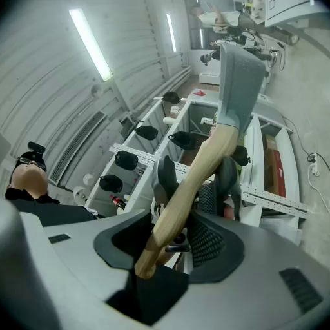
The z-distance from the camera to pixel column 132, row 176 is 127.6 centimeters.
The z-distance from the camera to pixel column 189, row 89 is 287.3 centimeters.
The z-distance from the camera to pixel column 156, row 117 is 142.8 centimeters.
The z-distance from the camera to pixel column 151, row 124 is 136.5 centimeters.
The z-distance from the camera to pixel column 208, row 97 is 121.0 centimeters.
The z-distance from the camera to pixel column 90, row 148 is 138.8 centimeters.
